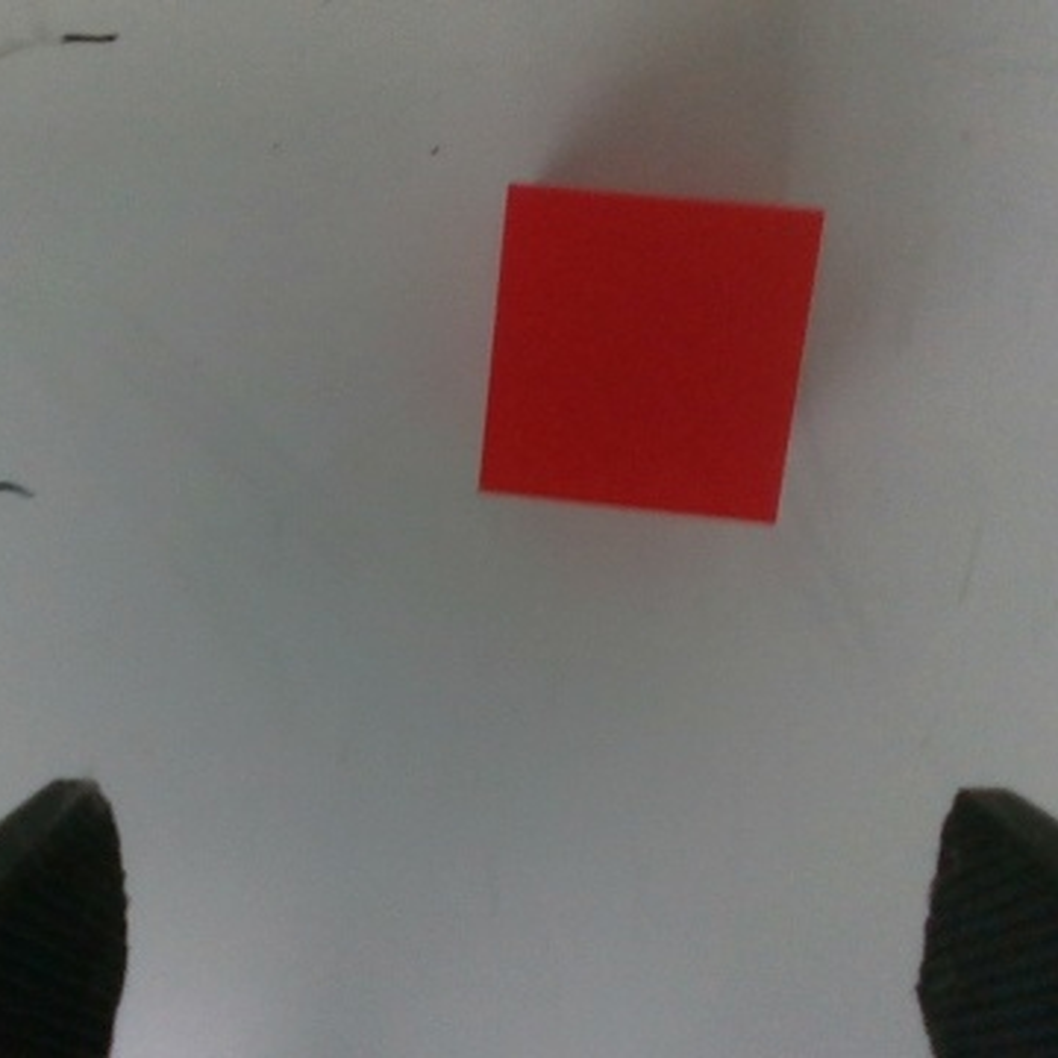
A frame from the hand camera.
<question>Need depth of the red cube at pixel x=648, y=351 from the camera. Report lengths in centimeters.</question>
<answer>20.4</answer>
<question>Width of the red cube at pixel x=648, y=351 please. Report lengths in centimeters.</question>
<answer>4.7</answer>
